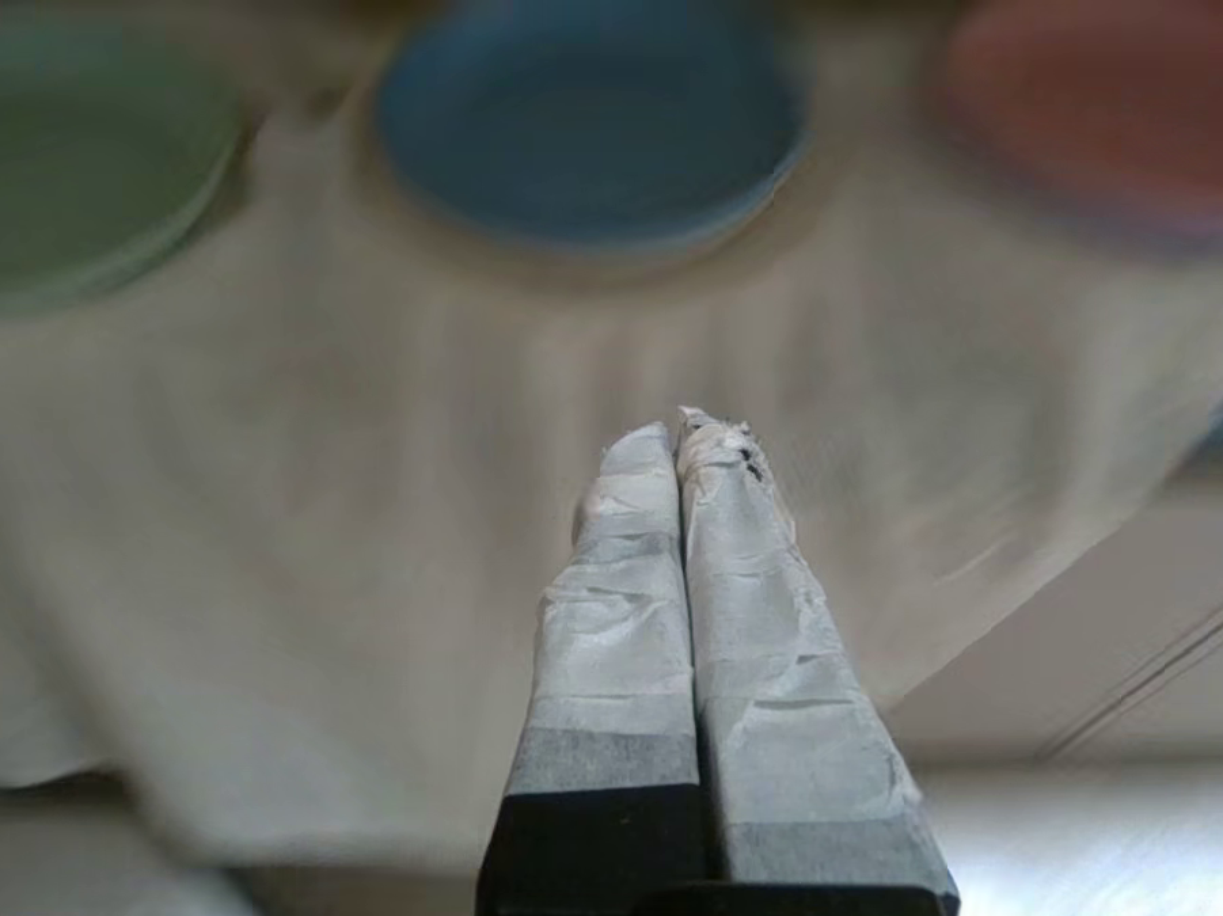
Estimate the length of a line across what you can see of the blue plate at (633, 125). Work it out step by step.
Real size ≈ 18.8 cm
Edge pixels: (375, 125), (802, 125)
Size in the image = 802 − 375 = 427 px
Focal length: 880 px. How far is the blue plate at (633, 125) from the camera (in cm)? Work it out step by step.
Depth = focal length × real size / size in the image = 880 × 18.8 / 427 = 38.7 cm
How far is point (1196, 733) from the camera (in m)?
0.680
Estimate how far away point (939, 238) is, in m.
0.394
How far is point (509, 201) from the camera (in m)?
0.375
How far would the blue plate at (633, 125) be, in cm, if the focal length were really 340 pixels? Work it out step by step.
Depth = focal length × real size / size in the image = 340 × 18.8 / 427 = 15.0 cm
